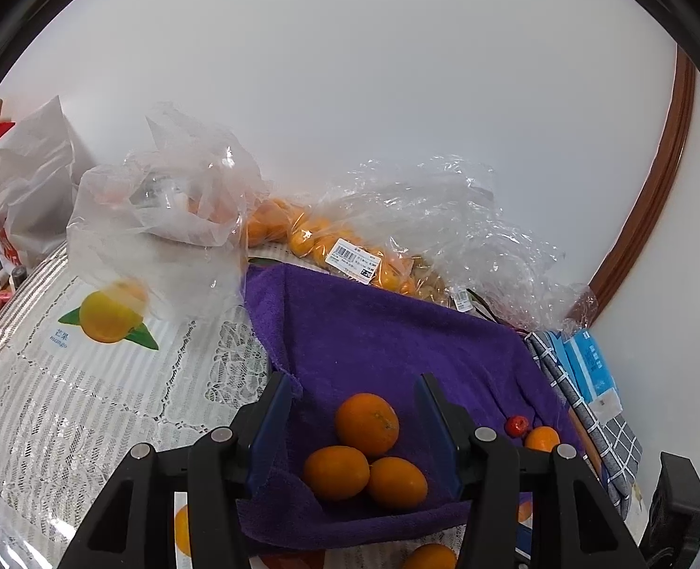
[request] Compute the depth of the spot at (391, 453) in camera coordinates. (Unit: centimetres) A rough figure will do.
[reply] Estimated at 17 centimetres.
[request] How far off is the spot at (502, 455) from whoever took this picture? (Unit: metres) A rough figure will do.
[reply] It's roughly 0.06 metres from the lens.
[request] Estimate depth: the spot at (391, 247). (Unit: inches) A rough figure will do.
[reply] Depth: 15 inches.
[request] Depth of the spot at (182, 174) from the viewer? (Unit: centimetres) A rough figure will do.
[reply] 16 centimetres, roughly.
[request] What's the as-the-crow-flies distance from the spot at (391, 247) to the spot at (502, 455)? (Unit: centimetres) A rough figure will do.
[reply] Looks like 32 centimetres.
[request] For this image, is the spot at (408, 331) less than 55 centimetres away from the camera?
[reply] yep
